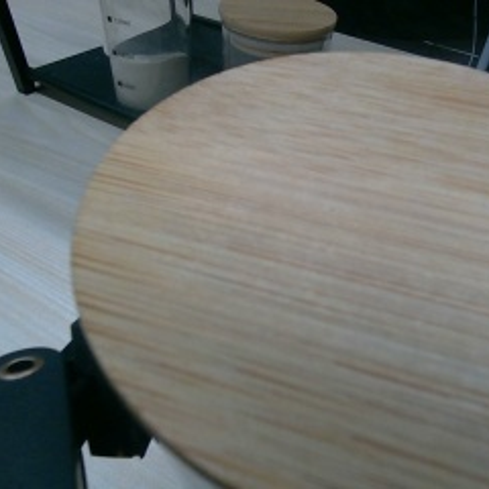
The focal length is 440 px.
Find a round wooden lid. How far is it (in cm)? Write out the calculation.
Position in the image: (280, 23)
Edges: (223, 21), (335, 21)
Size in the image = 335 - 223 = 112 px
True size ≈ 6.2 cm
Depth = focal length * true size / size in the image = 440 * 6.2 / 112 = 24.4 cm
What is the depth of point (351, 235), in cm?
6.1
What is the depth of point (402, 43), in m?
2.231
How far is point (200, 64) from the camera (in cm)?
38.6
